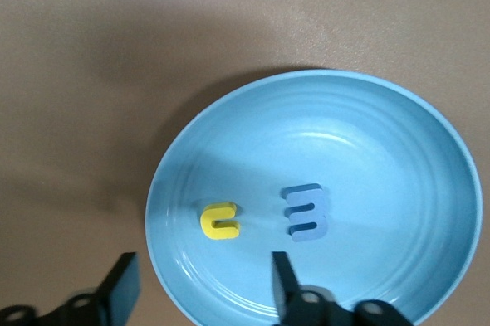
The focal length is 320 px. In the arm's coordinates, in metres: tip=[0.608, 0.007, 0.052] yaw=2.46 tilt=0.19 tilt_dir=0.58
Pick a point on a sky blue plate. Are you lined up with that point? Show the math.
Sky blue plate: at (423, 113)
Spot straight below the gripper: (212, 218)
Offset right in the picture ≈ 0.116 m
Offset up in the picture ≈ 0.072 m
Picture right, in the arm's axes = (cos(yaw), sin(yaw)) = (cos(2.46), sin(2.46)) = (-0.777, 0.630)
Picture up, in the arm's axes = (-sin(yaw), cos(yaw)) = (-0.630, -0.777)
Move = offset right × picture right + offset up × picture up = 0.116 × (-0.777, 0.630) + 0.072 × (-0.630, -0.777) = (-0.135, 0.017) m
Goal = tip + move = (0.608, 0.007) + (-0.135, 0.017) = (0.473, 0.024) m
Distance to move = √((-0.135)² + 0.017²) = 0.136 m
Lined up (within 0.02 m)? 0.136 ≥ 0.02, so no
